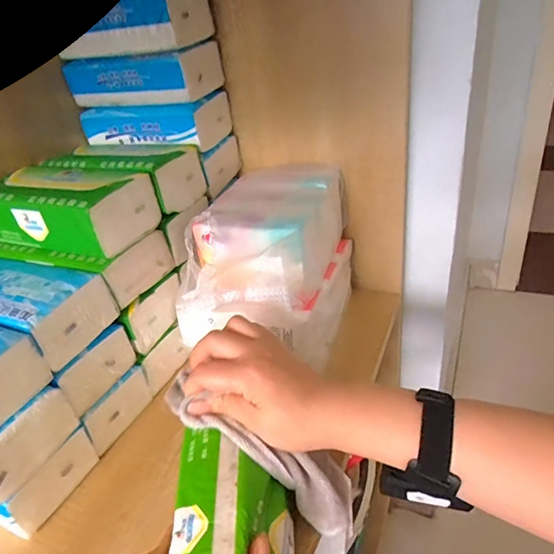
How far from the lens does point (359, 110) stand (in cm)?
51.8

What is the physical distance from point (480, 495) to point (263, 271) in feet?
0.796

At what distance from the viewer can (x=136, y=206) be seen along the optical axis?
1.428 ft

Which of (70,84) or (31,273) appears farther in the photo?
(70,84)

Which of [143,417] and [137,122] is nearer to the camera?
[143,417]

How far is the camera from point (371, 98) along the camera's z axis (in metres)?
0.507

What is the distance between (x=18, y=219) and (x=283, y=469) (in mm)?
342

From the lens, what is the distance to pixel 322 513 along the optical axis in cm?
33.5

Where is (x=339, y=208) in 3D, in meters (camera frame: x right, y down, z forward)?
(0.080, -0.088, 0.557)

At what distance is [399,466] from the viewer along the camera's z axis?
0.312 m

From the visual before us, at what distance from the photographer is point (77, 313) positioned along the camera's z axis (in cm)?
38.5

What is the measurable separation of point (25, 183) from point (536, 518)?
51.8 cm

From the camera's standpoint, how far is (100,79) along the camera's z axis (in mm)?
524

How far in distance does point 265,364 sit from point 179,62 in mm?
346

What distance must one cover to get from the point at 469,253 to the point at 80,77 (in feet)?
4.087

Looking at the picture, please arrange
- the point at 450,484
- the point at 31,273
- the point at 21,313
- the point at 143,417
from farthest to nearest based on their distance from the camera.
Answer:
1. the point at 143,417
2. the point at 31,273
3. the point at 21,313
4. the point at 450,484

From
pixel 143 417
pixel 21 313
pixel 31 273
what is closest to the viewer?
pixel 21 313

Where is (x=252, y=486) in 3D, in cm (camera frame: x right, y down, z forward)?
(-1.7, 15.0, 31.2)

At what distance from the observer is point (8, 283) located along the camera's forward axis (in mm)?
397

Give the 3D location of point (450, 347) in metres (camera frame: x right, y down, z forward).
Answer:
(0.484, 0.198, 1.215)

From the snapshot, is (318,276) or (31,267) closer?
(31,267)

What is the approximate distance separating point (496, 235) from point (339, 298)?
1027 millimetres

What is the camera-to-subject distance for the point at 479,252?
1.403m
